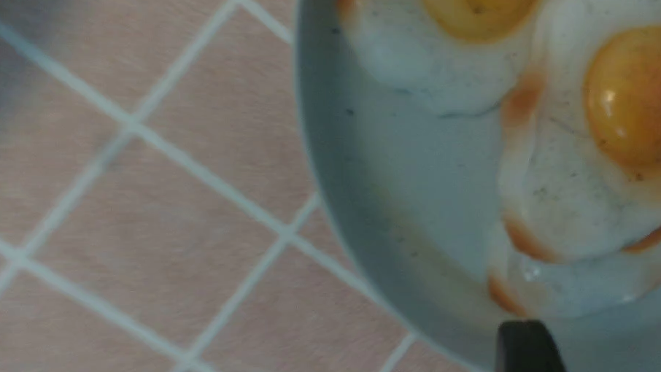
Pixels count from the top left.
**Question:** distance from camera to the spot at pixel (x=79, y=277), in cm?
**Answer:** 16.9 cm from the camera.

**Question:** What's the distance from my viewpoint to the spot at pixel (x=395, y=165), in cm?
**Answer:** Around 18.6 cm.

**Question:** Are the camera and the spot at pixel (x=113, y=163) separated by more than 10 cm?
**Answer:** Yes.

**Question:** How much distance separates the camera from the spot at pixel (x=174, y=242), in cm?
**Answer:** Maybe 17.3 cm.

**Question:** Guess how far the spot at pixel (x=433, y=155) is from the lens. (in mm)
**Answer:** Around 188 mm.

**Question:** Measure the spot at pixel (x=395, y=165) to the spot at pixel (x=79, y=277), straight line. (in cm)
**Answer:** It comes to 8.8 cm.

